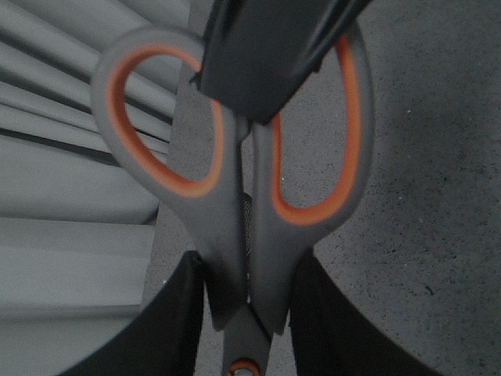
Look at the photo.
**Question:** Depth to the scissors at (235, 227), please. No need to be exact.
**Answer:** 4 inches.

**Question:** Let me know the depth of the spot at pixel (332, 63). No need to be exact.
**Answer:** 20 inches.

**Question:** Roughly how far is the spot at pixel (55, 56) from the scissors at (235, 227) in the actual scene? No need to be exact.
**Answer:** 24 inches.

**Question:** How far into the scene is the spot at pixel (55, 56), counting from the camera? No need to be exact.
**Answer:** 23 inches.

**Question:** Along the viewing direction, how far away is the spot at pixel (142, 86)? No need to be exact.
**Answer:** 27 inches.

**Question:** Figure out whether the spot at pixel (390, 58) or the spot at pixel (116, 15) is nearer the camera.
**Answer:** The spot at pixel (390, 58).

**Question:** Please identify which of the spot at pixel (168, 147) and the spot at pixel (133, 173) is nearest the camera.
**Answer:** The spot at pixel (133, 173).

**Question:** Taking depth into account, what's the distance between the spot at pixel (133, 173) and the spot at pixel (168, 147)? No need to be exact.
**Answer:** 24 inches.

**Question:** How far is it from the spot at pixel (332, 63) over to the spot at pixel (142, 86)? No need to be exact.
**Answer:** 13 inches.

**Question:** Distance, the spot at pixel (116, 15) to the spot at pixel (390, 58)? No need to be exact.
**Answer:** 18 inches.

